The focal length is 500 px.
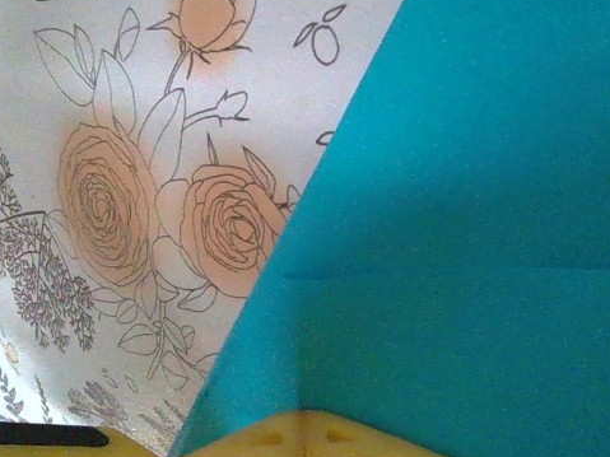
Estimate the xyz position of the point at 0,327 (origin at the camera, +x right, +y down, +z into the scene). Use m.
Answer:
(-0.108, 0.035, 0.172)

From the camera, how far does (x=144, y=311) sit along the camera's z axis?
0.117 m

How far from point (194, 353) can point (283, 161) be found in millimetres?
51

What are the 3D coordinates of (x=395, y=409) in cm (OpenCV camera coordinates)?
(1.4, 2.9, 7.8)

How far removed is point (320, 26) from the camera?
74mm

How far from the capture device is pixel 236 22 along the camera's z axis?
8.3 centimetres

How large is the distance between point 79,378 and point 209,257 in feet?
0.251

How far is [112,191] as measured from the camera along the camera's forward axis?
0.114 m

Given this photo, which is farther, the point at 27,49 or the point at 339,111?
the point at 27,49

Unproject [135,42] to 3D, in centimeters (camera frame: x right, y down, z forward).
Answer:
(-3.3, -3.7, 9.8)

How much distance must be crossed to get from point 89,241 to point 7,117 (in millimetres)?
45

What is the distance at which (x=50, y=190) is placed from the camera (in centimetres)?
13.0

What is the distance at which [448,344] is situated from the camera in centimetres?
7.0

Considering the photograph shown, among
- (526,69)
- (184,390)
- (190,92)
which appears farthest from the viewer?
(184,390)

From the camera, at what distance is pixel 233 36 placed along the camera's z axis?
8.4cm

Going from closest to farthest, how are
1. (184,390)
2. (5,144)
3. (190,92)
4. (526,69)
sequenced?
(526,69)
(190,92)
(184,390)
(5,144)

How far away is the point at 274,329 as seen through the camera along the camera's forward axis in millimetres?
90

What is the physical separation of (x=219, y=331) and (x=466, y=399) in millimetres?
52

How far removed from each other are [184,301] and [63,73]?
0.198ft

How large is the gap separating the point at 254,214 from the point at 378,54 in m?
0.036

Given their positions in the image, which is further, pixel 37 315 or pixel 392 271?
pixel 37 315

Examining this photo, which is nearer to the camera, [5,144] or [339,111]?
[339,111]

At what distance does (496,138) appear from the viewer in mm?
61
